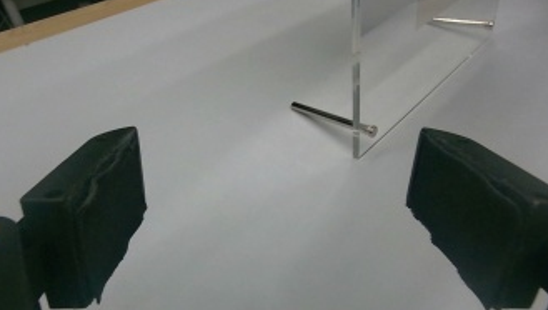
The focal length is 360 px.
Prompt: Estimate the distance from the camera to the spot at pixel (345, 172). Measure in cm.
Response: The depth is 23.5 cm.

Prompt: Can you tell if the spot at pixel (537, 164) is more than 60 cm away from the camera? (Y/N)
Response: N.

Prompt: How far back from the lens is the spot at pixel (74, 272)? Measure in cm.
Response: Roughly 7.0 cm.

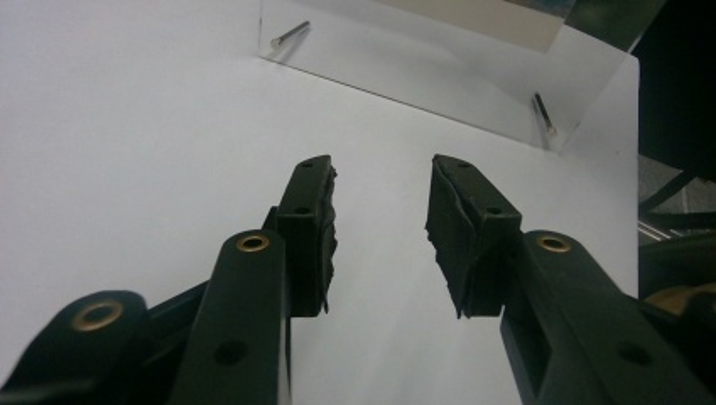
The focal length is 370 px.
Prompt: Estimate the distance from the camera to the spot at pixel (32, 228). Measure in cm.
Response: The depth is 17.2 cm.

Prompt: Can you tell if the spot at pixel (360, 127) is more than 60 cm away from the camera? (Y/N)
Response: N.

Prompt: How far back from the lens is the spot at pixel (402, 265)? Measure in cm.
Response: Roughly 19.5 cm.

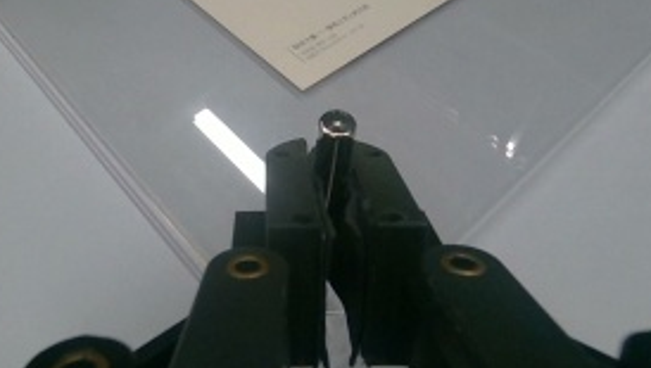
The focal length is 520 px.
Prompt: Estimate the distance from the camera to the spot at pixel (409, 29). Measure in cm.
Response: The depth is 20.4 cm.

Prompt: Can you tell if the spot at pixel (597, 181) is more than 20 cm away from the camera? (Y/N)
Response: N.

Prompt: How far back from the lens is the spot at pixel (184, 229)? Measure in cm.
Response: Roughly 14.5 cm.

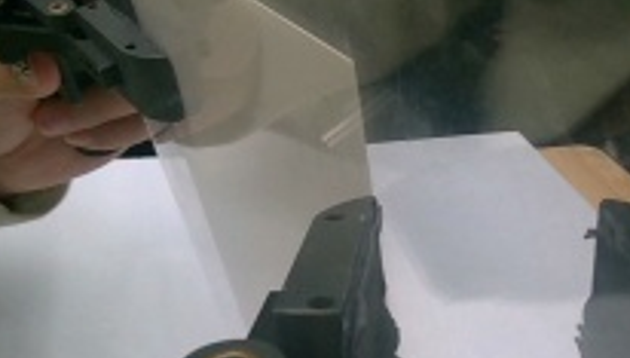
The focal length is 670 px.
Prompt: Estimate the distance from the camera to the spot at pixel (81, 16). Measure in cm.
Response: The depth is 21.4 cm.

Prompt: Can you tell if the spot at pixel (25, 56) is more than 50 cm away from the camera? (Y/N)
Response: N.

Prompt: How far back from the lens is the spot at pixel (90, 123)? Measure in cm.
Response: Roughly 28.1 cm.

